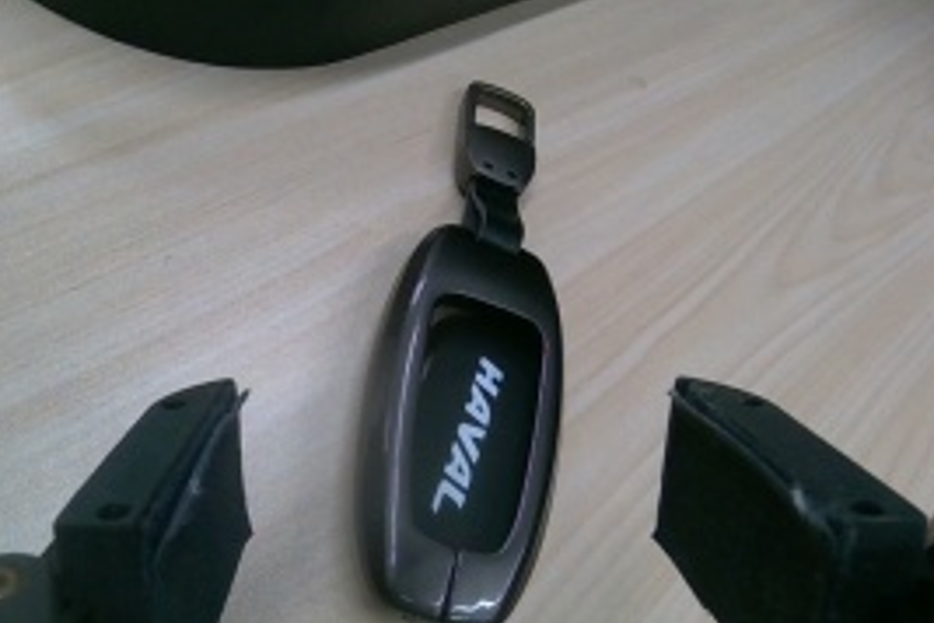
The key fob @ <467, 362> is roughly 39 mm across.
